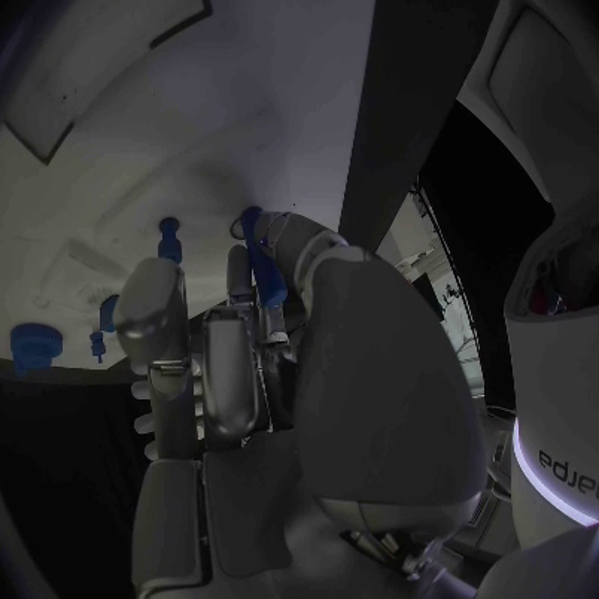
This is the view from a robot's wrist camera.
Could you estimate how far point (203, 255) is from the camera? 140 mm.
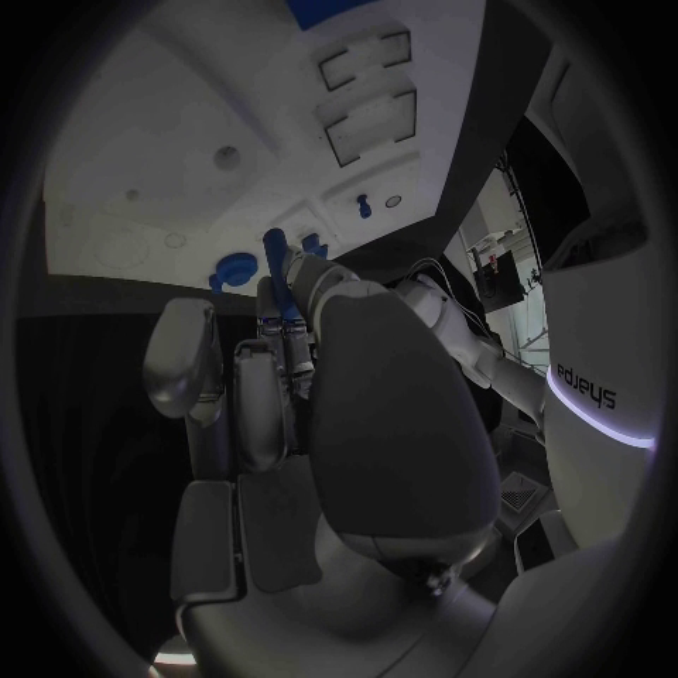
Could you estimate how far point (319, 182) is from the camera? 168 mm.
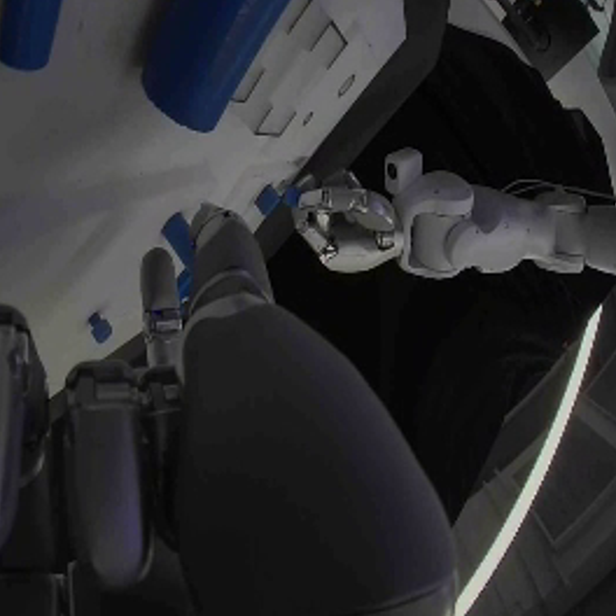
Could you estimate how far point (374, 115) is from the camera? 528 mm.
